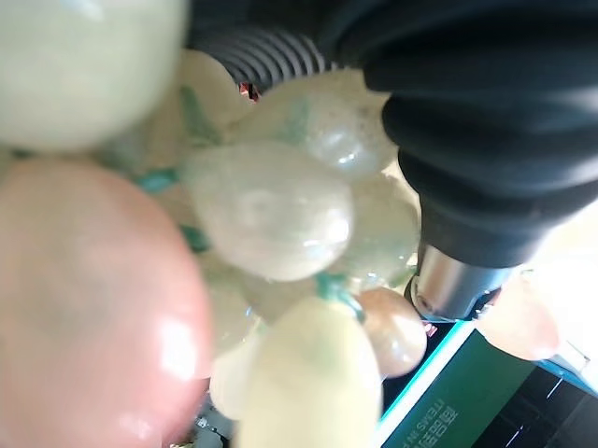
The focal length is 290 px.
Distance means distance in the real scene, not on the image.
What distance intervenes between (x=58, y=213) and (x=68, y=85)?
2.6 cm

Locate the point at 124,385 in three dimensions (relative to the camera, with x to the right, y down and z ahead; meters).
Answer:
(-0.039, 0.031, 0.064)

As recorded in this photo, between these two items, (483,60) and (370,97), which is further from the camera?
(370,97)

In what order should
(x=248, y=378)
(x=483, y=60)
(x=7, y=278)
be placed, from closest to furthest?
1. (x=483, y=60)
2. (x=7, y=278)
3. (x=248, y=378)

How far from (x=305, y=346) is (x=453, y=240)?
0.159ft

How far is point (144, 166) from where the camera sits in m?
0.074

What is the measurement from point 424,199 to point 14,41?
8.4cm

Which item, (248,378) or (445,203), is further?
(248,378)

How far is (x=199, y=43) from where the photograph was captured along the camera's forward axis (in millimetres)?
76

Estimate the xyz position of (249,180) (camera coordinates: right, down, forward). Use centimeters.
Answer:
(-1.4, -1.5, 7.3)

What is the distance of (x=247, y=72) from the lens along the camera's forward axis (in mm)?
80

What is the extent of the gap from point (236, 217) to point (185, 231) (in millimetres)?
15

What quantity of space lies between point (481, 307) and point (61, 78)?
0.119 m

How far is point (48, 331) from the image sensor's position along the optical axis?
0.198 feet

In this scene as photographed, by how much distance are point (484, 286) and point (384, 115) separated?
0.051 m

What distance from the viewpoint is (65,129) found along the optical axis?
0.062 m

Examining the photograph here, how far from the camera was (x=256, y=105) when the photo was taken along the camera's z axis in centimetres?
8.0

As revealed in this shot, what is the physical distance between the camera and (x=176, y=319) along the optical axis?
0.070 metres

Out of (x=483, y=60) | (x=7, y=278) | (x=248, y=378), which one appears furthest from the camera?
(x=248, y=378)

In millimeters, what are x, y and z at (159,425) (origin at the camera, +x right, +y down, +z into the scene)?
(-34, 42, 67)

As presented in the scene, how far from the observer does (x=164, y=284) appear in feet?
0.228

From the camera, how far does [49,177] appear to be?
6.2cm

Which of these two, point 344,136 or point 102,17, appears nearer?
point 102,17
